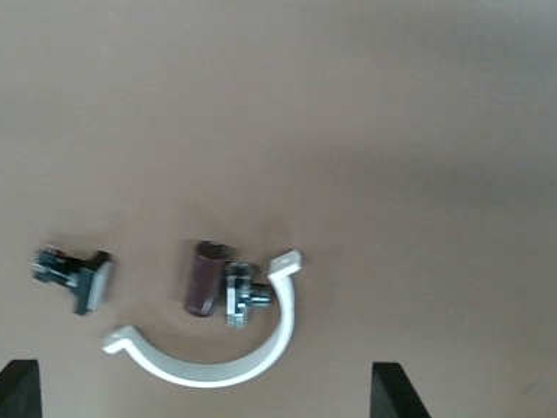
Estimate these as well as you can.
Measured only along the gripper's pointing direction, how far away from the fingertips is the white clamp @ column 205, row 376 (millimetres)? 352mm
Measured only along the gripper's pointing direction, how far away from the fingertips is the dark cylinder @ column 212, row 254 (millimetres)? 312mm
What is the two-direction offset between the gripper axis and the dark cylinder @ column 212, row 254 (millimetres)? left: 14mm / down: 28mm
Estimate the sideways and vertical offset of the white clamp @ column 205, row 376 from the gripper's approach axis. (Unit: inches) left: 0.9in / down: 6.1in
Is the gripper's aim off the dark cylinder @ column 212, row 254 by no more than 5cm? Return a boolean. true
